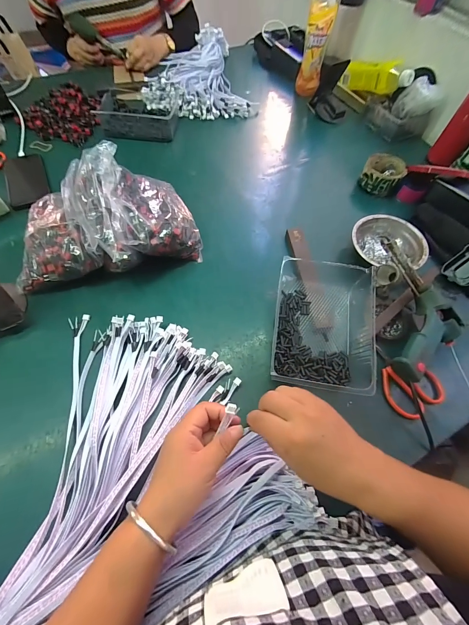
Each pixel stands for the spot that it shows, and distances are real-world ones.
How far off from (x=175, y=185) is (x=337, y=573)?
0.610 m

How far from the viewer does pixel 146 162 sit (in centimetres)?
57.8

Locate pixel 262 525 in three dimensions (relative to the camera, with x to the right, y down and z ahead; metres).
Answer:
(0.030, 0.228, 0.286)

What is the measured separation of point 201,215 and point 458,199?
0.495 meters

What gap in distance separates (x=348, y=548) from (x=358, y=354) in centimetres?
23.4

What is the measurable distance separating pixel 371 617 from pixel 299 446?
0.103 metres

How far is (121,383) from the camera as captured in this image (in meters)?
0.361

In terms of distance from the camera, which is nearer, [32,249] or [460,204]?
[32,249]

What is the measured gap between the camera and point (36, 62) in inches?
63.40

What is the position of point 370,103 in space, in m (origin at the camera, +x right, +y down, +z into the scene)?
(0.338, -0.521, 0.666)

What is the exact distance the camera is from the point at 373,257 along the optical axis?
480 millimetres

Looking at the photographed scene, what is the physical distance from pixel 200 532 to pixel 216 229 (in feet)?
1.493

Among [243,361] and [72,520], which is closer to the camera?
[72,520]

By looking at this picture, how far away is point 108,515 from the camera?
0.284m

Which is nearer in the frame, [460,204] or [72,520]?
[72,520]

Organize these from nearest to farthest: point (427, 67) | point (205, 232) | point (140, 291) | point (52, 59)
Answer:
point (140, 291)
point (205, 232)
point (427, 67)
point (52, 59)

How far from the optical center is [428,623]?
6.34 inches

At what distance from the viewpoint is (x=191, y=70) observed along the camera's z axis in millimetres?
691

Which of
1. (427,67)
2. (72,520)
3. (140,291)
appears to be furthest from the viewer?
(427,67)

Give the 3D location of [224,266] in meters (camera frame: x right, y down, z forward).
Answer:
(-0.019, -0.084, 0.486)

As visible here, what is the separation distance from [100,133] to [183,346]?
0.573 meters

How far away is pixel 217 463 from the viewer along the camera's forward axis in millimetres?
255

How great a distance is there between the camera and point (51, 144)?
0.603 metres
